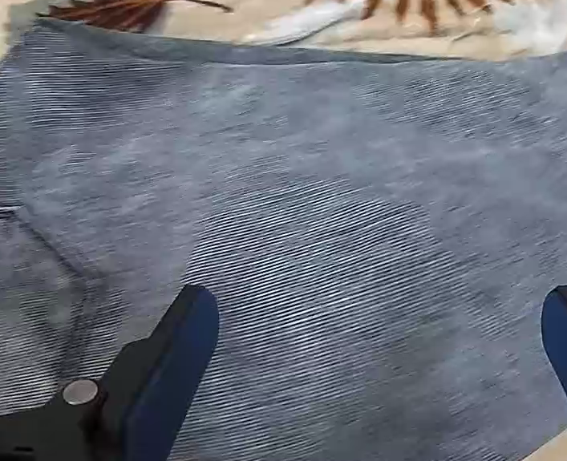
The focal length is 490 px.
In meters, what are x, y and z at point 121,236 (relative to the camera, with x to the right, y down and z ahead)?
(-0.066, 0.004, 0.192)

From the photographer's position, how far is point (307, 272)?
17.3cm

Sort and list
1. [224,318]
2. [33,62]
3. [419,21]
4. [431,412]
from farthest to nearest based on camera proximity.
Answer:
[419,21], [33,62], [224,318], [431,412]

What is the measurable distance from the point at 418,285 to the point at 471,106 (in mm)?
95

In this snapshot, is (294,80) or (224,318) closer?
(224,318)

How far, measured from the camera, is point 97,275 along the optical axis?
18.7 centimetres

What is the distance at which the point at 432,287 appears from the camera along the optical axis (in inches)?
6.44

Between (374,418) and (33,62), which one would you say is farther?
(33,62)

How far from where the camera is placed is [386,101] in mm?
212

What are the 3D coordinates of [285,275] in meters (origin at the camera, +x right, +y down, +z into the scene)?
(0.001, 0.016, 0.174)

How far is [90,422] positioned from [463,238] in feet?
0.461

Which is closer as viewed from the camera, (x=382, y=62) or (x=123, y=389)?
(x=123, y=389)

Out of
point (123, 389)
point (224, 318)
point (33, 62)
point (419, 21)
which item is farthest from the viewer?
point (419, 21)

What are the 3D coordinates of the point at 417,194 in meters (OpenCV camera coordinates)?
(0.051, -0.013, 0.181)

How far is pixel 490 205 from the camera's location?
0.177 meters

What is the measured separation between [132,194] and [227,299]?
0.204ft

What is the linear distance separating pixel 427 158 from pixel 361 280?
6.2 centimetres

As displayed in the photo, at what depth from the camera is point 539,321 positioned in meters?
0.157

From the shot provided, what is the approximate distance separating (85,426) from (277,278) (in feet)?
0.354

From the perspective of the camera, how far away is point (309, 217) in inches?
7.18

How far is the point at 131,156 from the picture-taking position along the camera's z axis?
205mm

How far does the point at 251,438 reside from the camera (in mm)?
152

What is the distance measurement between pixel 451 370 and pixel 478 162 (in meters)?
0.088
